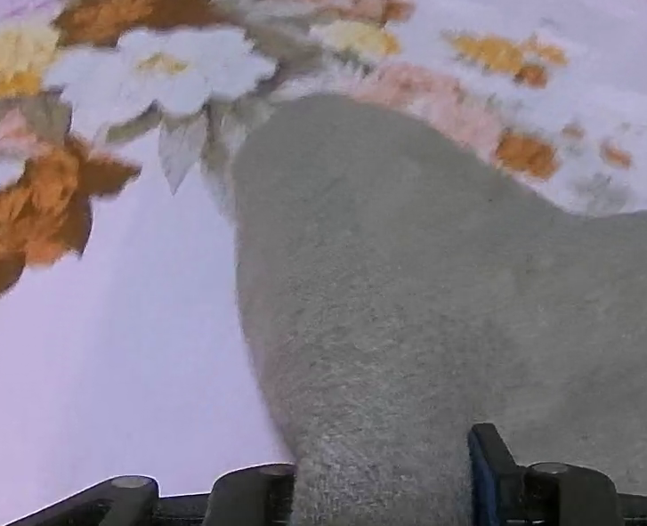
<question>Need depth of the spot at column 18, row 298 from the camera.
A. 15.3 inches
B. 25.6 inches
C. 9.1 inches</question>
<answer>C. 9.1 inches</answer>
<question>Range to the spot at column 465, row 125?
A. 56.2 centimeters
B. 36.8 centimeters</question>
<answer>B. 36.8 centimeters</answer>
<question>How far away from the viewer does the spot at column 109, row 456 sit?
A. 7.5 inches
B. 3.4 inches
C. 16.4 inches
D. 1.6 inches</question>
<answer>A. 7.5 inches</answer>
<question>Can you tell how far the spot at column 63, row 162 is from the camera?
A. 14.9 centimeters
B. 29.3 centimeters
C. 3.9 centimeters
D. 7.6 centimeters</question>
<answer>B. 29.3 centimeters</answer>
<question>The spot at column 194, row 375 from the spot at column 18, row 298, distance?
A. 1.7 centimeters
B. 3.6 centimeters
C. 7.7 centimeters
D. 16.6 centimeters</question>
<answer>C. 7.7 centimeters</answer>
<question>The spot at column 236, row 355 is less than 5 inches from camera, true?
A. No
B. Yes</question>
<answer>A. No</answer>
